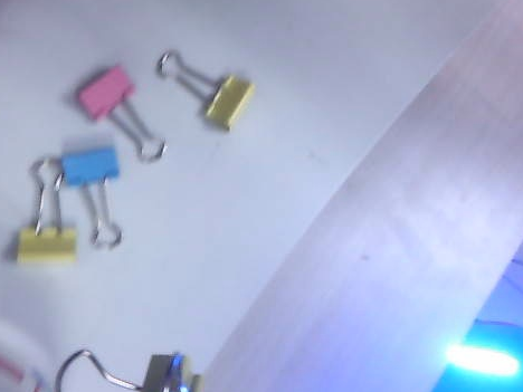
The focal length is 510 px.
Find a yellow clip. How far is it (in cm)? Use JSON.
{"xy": [51, 245], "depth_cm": 23.8}
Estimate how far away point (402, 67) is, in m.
0.292
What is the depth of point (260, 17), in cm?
27.4
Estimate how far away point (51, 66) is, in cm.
24.9
